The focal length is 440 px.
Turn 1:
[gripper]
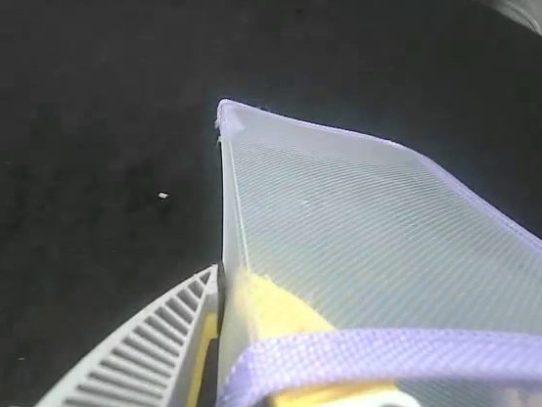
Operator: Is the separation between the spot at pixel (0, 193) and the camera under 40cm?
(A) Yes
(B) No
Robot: A
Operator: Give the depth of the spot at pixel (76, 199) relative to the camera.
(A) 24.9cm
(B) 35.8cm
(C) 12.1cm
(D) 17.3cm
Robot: A
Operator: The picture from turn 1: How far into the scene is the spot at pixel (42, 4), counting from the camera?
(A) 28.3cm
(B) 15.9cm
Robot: A
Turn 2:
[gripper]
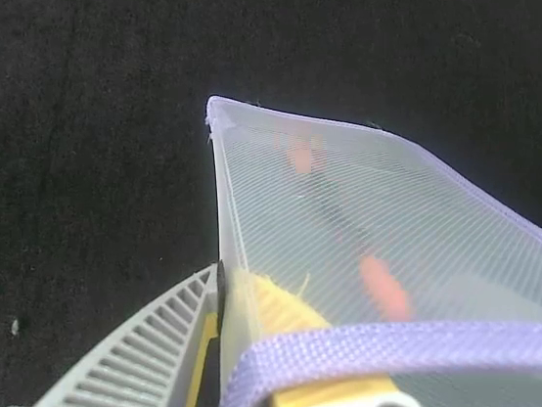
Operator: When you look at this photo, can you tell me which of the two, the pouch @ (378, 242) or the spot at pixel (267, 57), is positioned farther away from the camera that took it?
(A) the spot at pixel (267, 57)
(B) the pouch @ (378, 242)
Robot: A
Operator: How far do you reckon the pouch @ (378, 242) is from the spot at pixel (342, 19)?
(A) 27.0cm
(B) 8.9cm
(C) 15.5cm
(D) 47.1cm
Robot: C
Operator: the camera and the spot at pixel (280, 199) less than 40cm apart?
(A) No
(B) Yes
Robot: B
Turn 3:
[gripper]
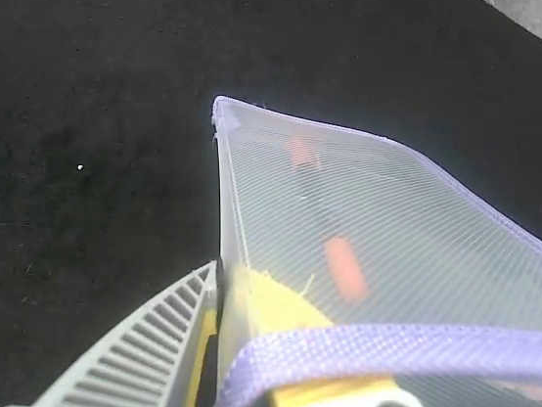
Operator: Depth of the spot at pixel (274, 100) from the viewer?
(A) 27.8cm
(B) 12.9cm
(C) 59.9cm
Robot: A
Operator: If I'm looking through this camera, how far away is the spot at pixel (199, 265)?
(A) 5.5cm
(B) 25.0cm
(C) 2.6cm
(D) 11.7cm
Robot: B
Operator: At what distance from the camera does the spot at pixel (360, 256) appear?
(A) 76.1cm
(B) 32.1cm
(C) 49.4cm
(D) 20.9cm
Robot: D
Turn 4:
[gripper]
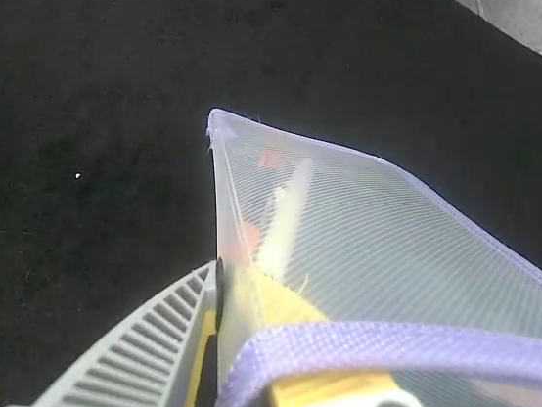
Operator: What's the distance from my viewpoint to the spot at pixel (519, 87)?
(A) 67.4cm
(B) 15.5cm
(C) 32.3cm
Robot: C
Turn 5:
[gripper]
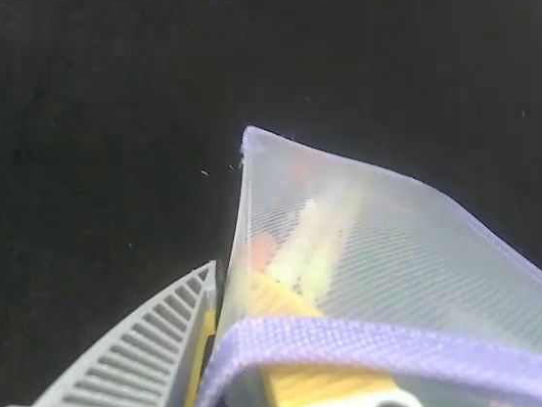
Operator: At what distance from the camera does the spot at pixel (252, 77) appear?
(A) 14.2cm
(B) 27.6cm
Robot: B
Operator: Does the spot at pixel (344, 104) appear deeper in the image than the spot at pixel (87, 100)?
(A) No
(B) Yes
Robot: B
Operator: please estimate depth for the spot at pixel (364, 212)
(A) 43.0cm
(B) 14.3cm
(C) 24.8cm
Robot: C
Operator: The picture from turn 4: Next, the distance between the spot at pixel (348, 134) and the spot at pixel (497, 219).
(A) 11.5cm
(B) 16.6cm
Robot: A
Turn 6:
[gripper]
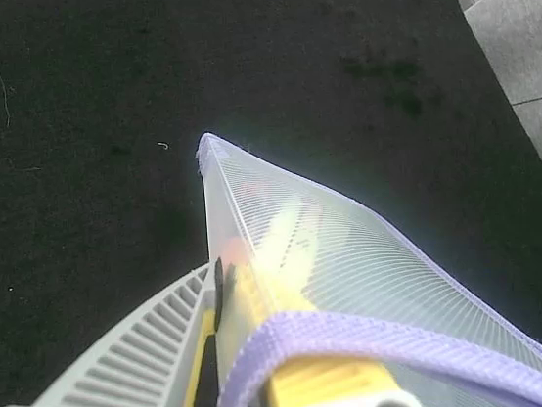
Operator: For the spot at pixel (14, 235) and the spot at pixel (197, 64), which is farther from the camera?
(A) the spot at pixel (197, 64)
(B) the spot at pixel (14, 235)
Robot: A
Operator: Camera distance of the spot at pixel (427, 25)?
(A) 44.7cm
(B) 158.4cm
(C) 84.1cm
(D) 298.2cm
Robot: A
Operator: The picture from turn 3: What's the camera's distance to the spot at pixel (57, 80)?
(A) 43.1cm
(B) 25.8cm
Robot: B
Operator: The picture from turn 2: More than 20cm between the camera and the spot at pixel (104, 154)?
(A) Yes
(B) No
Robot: A
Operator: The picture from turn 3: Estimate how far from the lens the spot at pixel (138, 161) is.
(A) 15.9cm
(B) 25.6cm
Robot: B
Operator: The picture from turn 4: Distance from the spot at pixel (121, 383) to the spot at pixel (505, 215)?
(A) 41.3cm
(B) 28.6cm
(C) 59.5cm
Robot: B
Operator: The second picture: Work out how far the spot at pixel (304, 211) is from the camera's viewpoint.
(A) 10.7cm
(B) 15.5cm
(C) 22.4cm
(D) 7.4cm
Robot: C
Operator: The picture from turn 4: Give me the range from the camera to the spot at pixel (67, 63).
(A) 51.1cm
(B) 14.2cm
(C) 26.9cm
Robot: C
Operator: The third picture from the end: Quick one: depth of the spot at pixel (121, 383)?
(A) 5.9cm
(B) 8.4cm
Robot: B
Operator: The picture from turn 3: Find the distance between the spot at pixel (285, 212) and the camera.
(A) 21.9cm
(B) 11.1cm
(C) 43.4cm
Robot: A
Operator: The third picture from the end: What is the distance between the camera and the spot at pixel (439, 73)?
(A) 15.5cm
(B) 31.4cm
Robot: B
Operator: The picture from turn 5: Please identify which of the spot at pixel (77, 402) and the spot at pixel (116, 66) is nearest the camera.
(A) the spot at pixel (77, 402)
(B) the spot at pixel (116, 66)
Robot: A
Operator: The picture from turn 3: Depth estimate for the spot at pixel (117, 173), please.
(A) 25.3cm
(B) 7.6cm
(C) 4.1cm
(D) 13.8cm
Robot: A
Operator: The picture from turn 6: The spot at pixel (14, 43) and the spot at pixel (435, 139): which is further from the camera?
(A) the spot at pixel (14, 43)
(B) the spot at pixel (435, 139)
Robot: B
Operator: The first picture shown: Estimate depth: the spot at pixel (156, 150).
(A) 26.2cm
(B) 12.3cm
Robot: A
